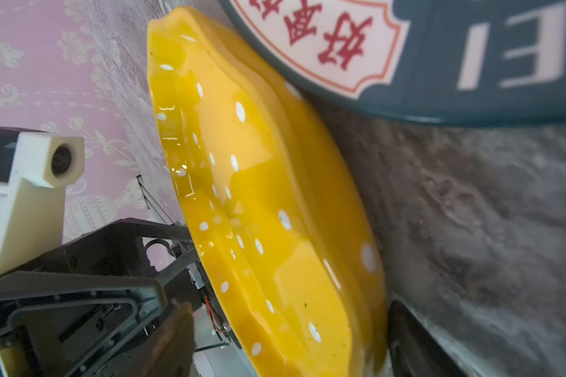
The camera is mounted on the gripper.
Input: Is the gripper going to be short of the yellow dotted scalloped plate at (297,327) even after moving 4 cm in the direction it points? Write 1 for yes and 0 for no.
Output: 0
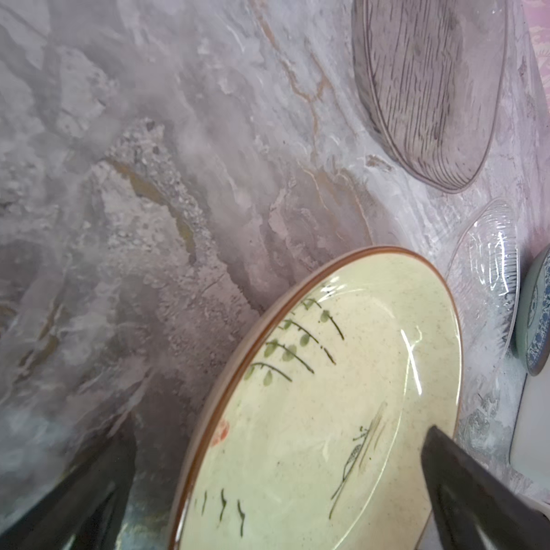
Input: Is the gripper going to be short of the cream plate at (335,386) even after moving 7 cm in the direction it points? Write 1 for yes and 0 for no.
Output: 0
